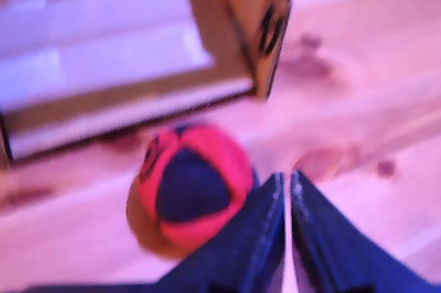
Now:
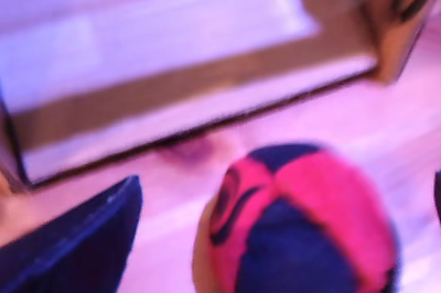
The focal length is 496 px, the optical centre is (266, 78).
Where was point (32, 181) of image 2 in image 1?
[14, 159]
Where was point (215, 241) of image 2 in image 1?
[142, 180]
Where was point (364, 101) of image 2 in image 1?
[246, 111]
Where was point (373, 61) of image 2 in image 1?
[250, 83]
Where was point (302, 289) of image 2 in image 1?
[196, 196]
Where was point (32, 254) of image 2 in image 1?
on the gripper
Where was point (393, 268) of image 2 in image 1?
[251, 189]
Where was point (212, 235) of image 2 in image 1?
[141, 176]
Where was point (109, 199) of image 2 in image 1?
on the gripper
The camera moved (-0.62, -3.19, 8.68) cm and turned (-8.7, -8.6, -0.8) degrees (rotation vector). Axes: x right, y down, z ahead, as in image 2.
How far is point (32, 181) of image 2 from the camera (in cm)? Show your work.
Same point in image 1: (14, 159)
Lens distortion: small
Without the rotation = (14, 159) rotated by (8.7, 8.6, 0.8) degrees = (104, 78)
Shift in y = 78 - 181 = -103 px
Pixels from centre = 78 - 78 = 0 px
Depth = (focal length * move down - pixels from centre * move ahead) / shift = (496 * (-3.19) - 0 * 8.68) / (-103) = (-1582.24 - 0) / (-103) = -1582.24 / (-103) = 15.4 cm
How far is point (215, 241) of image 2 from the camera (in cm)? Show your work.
Same point in image 1: (142, 180)
Lens distortion: small
Without the rotation = (142, 180) rotated by (8.7, 8.6, 0.8) degrees = (220, 100)
Shift in y = 100 - 241 = -141 px
Pixels from centre = 100 - 78 = 22 px
Depth = (focal length * move down - pixels from centre * move ahead) / shift = (496 * (-3.19) - 22 * 8.68) / (-141) = (-1582.24 - 190.96) / (-141) = -1773.2 / (-141) = 12.6 cm
